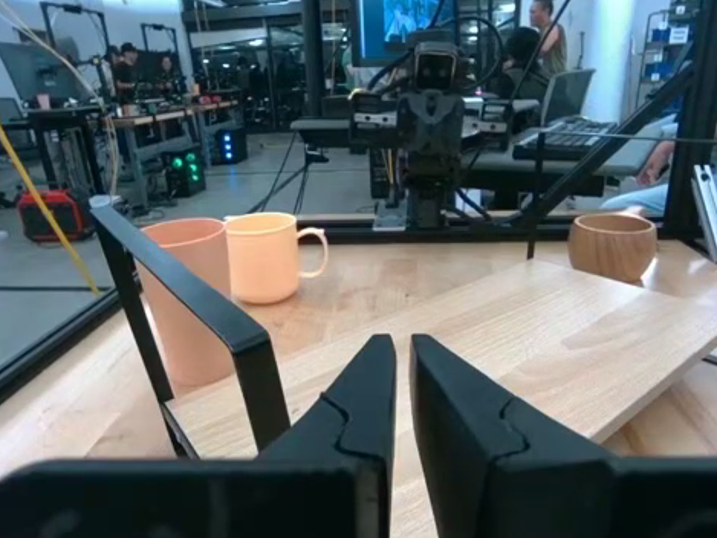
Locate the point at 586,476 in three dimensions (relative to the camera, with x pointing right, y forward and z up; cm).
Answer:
(1.8, 3.9, -1.7)

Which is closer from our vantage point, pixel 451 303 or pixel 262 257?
pixel 451 303

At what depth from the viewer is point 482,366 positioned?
0.35 m

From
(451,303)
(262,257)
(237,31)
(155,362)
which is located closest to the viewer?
(155,362)

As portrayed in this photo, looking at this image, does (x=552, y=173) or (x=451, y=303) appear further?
(x=552, y=173)

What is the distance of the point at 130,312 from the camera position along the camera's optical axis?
303 mm

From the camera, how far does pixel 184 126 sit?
4478 mm

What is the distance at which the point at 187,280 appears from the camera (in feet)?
0.55

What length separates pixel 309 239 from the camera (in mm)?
774

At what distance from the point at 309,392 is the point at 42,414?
23.0 cm

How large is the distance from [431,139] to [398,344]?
259mm

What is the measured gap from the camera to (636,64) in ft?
11.00

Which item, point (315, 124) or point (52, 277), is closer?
point (315, 124)

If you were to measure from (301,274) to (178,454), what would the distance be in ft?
1.00

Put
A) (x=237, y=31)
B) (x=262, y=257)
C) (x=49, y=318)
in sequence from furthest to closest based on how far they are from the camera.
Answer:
(x=237, y=31), (x=49, y=318), (x=262, y=257)

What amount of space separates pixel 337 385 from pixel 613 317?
0.39 m

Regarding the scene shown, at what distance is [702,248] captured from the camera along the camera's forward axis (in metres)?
0.67

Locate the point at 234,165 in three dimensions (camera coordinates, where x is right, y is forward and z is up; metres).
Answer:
(-1.234, 4.932, 1.026)

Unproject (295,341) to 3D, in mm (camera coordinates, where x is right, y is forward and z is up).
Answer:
(-62, 485, -71)

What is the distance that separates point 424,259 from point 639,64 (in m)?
3.49

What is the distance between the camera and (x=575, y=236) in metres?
0.59

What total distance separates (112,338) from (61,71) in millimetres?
4221

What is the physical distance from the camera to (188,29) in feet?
13.85
